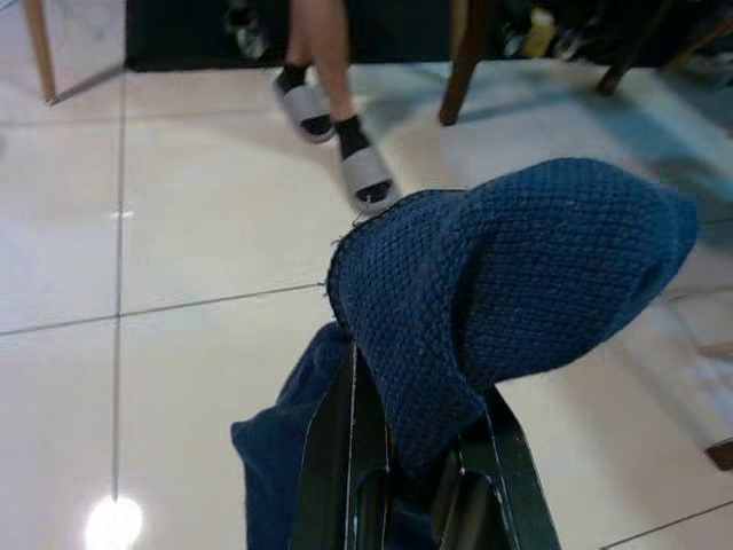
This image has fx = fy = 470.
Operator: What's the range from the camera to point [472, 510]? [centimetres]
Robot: 6.6 centimetres
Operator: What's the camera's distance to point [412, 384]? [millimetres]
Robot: 66 millimetres
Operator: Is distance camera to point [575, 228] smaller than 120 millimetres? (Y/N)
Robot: Y
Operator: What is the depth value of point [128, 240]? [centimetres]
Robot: 95.7 centimetres
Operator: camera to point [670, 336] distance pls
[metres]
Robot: 0.977 metres
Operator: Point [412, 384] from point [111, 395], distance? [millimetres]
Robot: 881 millimetres
